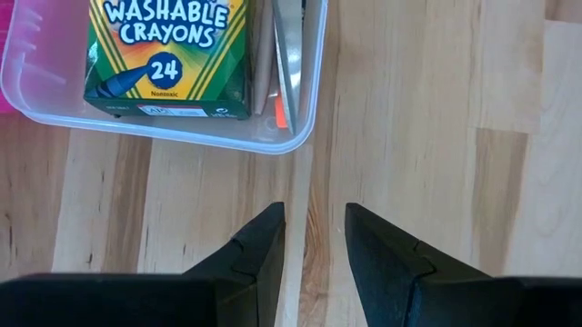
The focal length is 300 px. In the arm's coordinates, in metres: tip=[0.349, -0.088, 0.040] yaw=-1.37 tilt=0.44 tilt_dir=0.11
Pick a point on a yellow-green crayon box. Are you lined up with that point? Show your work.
Yellow-green crayon box: at (166, 69)
Where the gripper would land: (307, 209)
Offset right in the image ≈ -0.065 m
Offset up in the image ≈ 0.062 m
Image right, in the arm's axes = (cos(yaw), sin(yaw)) = (cos(-1.37), sin(-1.37)) = (0.199, -0.980)
Image up, in the arm's axes = (-sin(yaw), cos(yaw)) = (0.980, 0.199)
Move = offset right × image right + offset up × image up = -0.065 × (0.199, -0.980) + 0.062 × (0.980, 0.199) = (0.048, 0.076) m
Target = tip + move = (0.349, -0.088) + (0.048, 0.076) = (0.397, -0.012) m
Length of the move = √(0.048² + 0.076²) = 0.090 m
Lined up (within 0.02 m)? 0.090 ≥ 0.02, so no
